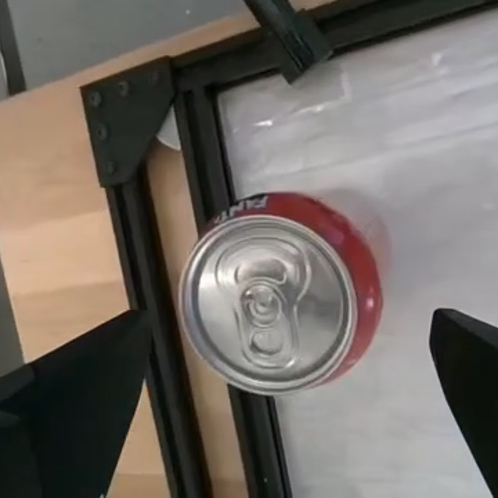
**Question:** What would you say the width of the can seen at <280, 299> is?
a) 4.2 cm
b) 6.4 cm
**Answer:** b

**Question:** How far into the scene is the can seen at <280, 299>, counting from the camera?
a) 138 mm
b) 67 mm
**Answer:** a

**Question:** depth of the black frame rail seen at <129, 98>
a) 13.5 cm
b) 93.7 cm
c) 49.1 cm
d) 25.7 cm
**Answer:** d

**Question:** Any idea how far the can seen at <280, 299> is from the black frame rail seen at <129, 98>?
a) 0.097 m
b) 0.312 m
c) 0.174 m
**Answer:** c

